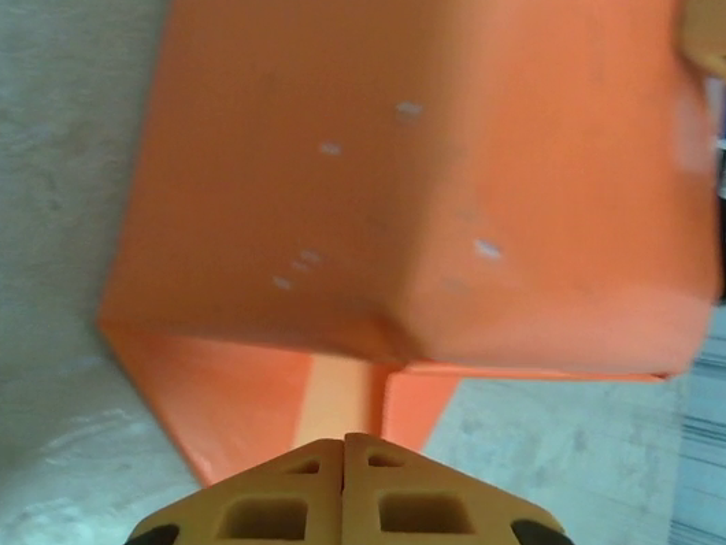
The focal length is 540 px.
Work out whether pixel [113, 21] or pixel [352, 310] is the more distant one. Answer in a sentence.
Pixel [113, 21], it's more distant.
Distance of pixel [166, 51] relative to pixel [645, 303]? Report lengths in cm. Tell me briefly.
Just about 10.6 cm.
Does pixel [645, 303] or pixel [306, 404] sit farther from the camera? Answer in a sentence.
I think pixel [306, 404].
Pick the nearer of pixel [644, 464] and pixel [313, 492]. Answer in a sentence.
That's pixel [313, 492].
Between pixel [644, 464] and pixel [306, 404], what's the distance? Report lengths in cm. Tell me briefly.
Around 40.6 cm, point to point.
